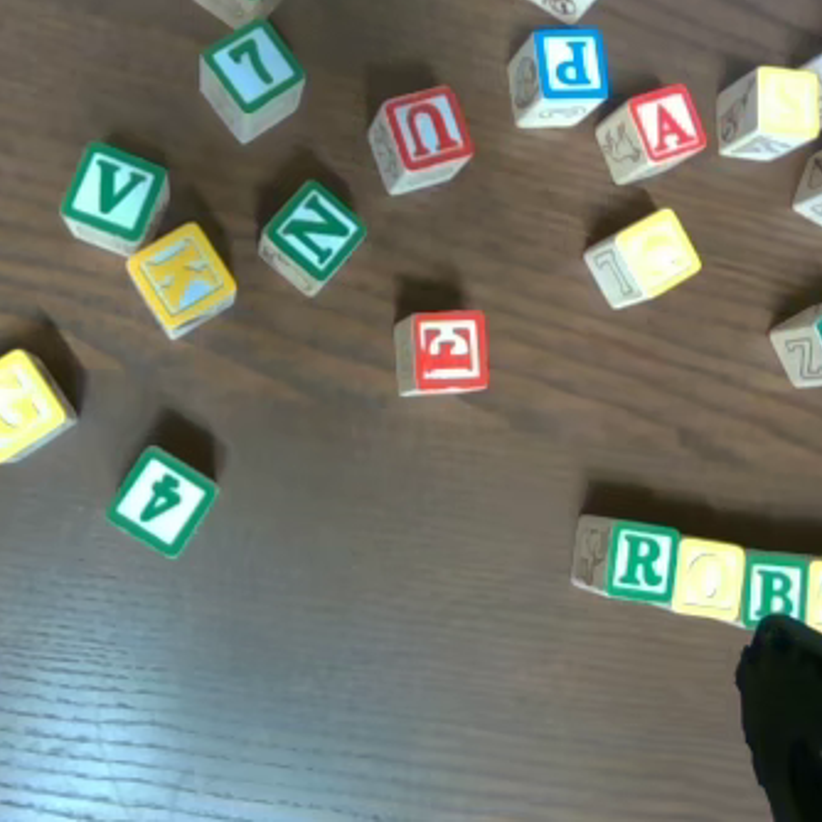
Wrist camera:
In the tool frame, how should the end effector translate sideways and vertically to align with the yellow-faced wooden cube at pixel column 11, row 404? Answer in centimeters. You'd move 12.0 centimeters left and 5.7 centimeters down.
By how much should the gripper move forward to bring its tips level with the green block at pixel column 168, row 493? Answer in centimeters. Close to 16.7 centimeters.
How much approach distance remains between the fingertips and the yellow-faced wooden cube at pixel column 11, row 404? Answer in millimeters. Around 173 millimeters forward.
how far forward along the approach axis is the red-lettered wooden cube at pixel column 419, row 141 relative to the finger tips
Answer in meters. Approx. 0.252 meters.
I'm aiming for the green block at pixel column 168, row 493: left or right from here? The green block at pixel column 168, row 493? left.
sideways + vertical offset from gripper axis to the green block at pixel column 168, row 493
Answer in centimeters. Move 6.7 centimeters left and 9.0 centimeters down.
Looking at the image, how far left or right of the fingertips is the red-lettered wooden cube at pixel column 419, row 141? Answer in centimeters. Something like 2.4 centimeters right.
